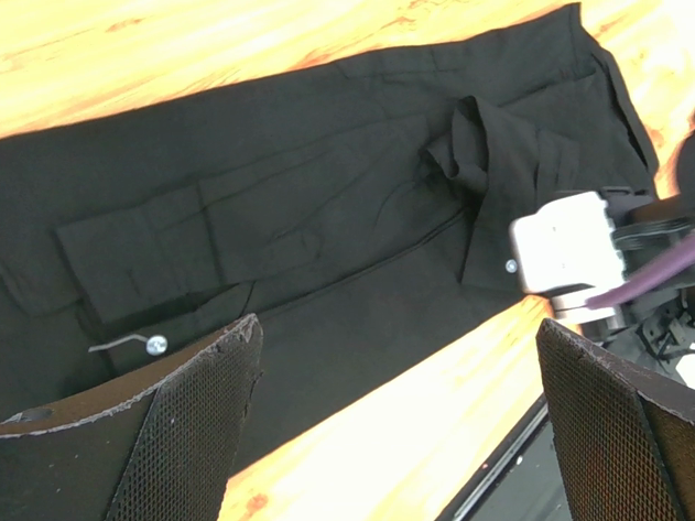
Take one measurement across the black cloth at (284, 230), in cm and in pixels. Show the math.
Real size: about 26.0 cm
Opposite edges: (250, 82), (328, 415)
Apparent size = sqrt((328 - 250)^2 + (415 - 82)^2) = 342 px
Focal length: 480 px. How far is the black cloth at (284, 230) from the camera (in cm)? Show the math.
Depth = focal length * real size / apparent size = 480 * 26.0 / 342 = 36.5 cm
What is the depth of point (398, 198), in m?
0.405
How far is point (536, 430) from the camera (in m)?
0.449
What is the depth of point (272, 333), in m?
0.345
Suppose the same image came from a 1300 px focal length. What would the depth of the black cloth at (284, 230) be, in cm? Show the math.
Depth = focal length * real size / apparent size = 1300 * 26.0 / 342 = 98.8 cm
